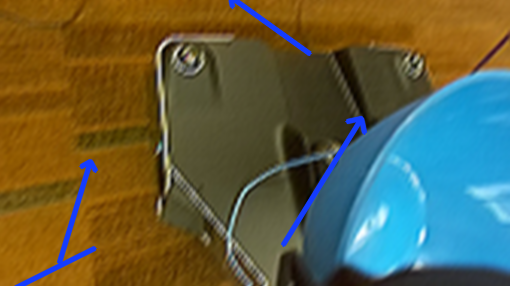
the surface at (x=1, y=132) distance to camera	64 cm
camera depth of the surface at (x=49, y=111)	67 cm
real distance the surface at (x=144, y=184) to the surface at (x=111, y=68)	32 cm
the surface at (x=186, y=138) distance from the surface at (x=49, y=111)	46 cm
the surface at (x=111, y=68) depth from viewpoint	73 cm
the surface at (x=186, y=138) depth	44 cm
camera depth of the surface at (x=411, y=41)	113 cm
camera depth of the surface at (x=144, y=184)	69 cm
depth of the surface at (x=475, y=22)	129 cm
